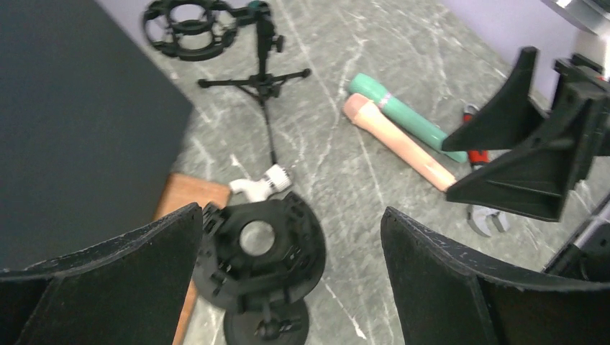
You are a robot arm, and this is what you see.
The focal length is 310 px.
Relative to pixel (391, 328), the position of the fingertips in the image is higher.
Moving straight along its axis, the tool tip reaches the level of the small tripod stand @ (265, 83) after 32 centimeters.
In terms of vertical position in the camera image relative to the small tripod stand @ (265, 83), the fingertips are further down.
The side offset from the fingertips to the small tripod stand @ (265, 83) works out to 5 centimeters left.
